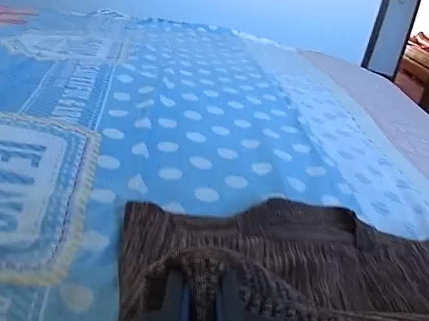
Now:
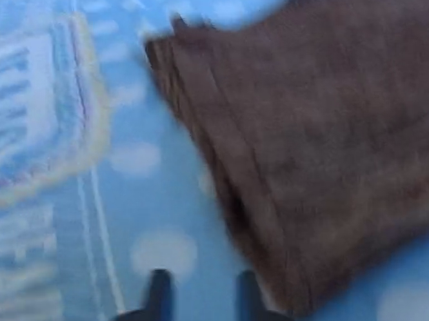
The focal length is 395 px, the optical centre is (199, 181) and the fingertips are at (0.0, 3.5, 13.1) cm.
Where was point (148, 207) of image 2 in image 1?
out of view
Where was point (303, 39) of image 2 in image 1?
[243, 258]
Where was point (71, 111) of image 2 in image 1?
[52, 231]
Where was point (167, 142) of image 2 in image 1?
[103, 295]
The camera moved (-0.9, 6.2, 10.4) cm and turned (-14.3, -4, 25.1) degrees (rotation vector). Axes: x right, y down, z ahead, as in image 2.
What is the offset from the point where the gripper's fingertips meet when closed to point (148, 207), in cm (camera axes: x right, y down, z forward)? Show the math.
Match in image 1: out of view, so can't triangulate
Depth ≈ 20.9 cm
Right of the camera = (x − centre x) × depth ÷ focal length = (148 − 199) × 20.9 ÷ 395 = -2.7 cm
Down from the camera = (y − centre y) × depth ÷ focal length = (207 − 181) × 20.9 ÷ 395 = 1.4 cm
From the fingertips = (right, down, depth) − fingertips = (-2.7, 1.4, 20.9) − (0.0, 3.5, 13.1) = (-2.7, -2.1, 7.8) cm
Is that point where the fingertips would close? no
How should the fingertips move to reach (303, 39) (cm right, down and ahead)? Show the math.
Match in image 1: (243, 258)
Lens distortion: too large to triangulate
Depth ≈ 28.6 cm
Right of the camera ≈ 8.1 cm
Down from the camera ≈ -11.0 cm
From the fingertips = (right, down, depth) − fingertips = (8.1, -11.0, 28.6) − (0.0, 3.5, 13.1) = (8.1, -14.5, 15.5) cm
Is that point where the fingertips would close? no
